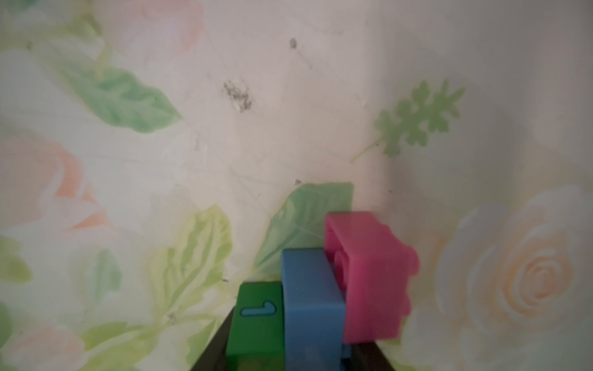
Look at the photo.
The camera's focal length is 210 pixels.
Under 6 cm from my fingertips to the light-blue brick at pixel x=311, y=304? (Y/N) Y
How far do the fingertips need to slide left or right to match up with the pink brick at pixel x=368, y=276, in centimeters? 2.4 to the right
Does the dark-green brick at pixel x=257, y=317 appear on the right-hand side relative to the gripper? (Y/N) N
